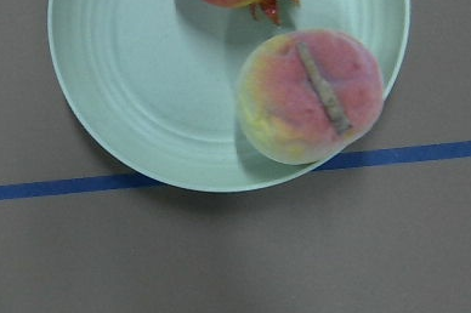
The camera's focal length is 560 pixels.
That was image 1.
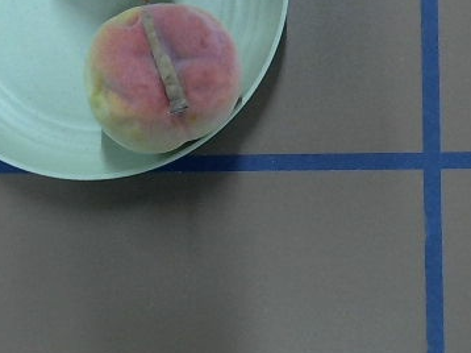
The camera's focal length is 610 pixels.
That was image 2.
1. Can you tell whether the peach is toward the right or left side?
left
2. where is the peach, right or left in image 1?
right
